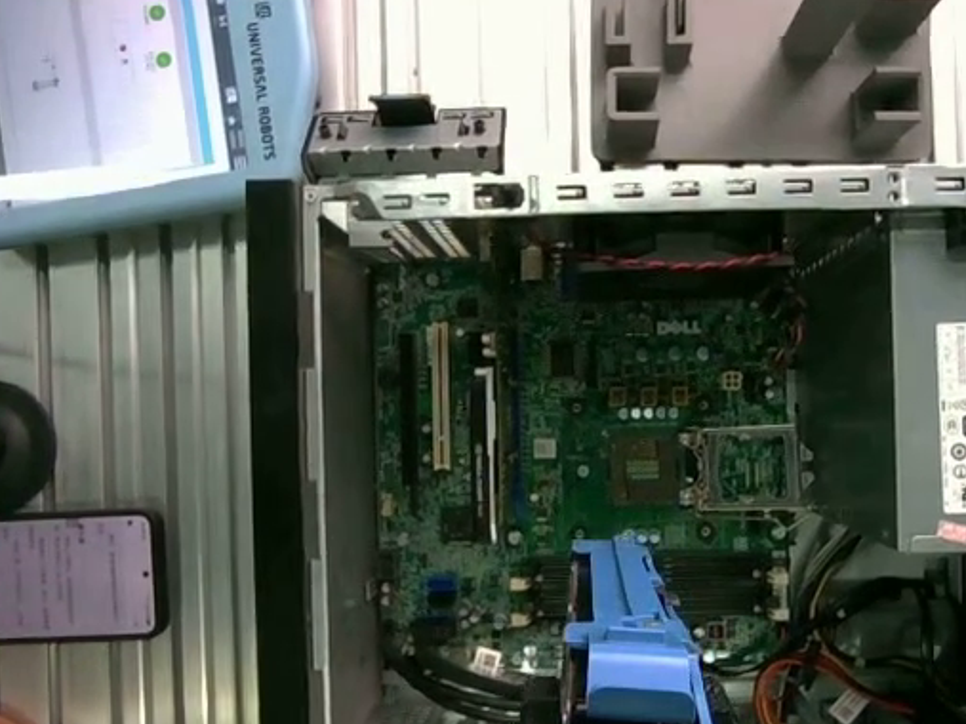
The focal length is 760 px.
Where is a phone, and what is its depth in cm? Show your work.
Location: (54, 574)
Opposite edges: (67, 512), (70, 638)
Apparent size = √((70 - 67)² + (638 - 512)²) = 126 px
Actual size ≈ 7.7 cm
Distance = focal length · actual size / apparent size = 760 · 7.7 / 126 = 46.4 cm
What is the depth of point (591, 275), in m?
0.312
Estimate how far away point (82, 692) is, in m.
0.469
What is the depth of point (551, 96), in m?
0.462
